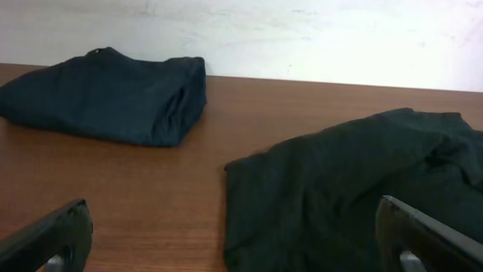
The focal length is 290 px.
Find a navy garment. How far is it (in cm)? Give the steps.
Location: (106, 96)
Edges: (7, 83), (204, 105)
Span in pixels = sqrt((204 - 7)**2 + (105 - 83)**2) = 198 px
Real span ~ 28.3 cm
Depth = focal length * real span / span in pixels = 290 * 28.3 / 198 = 41.4 cm
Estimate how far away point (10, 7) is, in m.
0.57
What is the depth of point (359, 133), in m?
0.42
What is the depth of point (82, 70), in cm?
47.6
